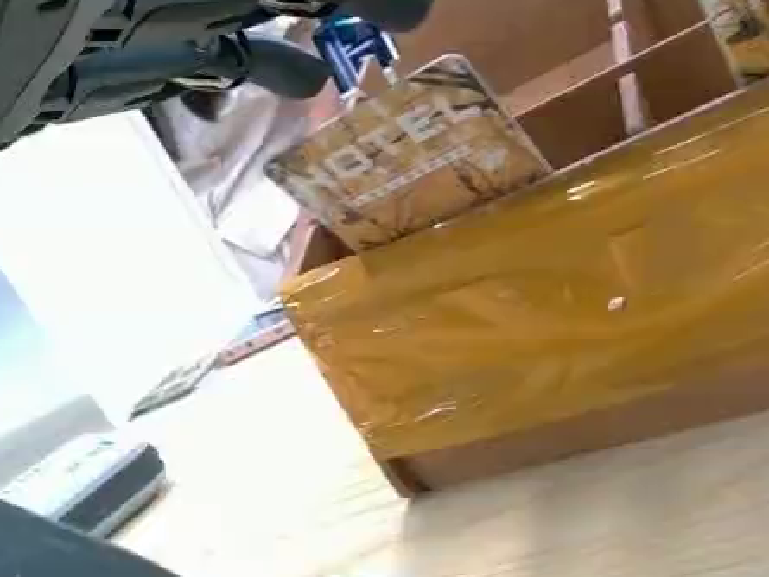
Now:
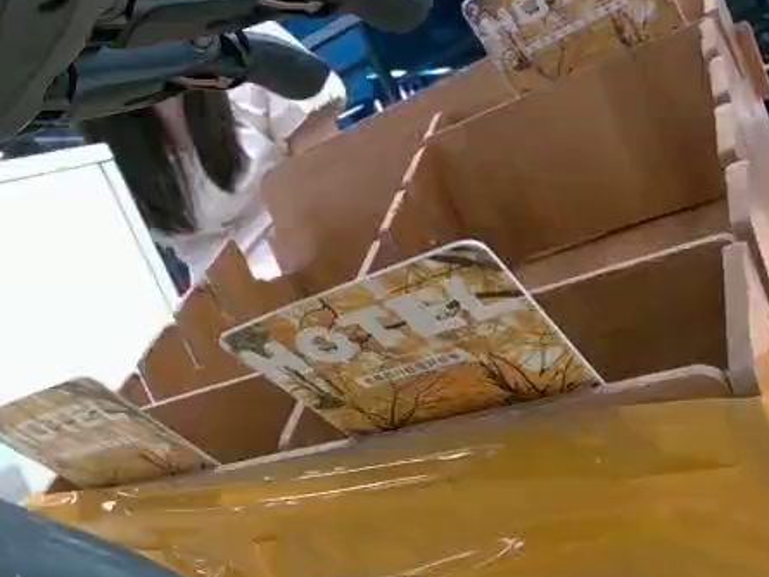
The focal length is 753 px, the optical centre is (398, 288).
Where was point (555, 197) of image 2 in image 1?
out of view
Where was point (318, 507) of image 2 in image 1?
[705, 169]
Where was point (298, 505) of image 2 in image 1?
[680, 173]
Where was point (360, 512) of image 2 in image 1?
[760, 160]
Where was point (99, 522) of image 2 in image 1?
[396, 273]
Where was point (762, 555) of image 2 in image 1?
out of view
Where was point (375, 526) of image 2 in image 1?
out of view
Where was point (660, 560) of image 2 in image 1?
out of view
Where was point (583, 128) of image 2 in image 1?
out of view
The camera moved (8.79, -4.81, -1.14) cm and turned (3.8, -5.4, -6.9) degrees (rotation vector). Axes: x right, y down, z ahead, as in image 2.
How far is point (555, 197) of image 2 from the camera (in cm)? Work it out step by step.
Same point in image 1: out of view, so can't triangulate
Depth ≈ 23.0 cm
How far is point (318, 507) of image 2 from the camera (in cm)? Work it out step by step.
Same point in image 1: (705, 169)
Lens distortion: small
Without the rotation = (705, 169) rotated by (-3.8, 5.4, 6.9) degrees = (798, 259)
Shift in x = 798 − 318 = 480 px
Pixels from centre = 798 − 398 = 400 px
Depth = (focal length × move right − pixels from centre × move ahead) / shift = (753 × 8.79 − 400 × (-1.14)) / 480 = (6618.87 − (-456)) / 480 = 7074.87 / 480 = 14.7 cm
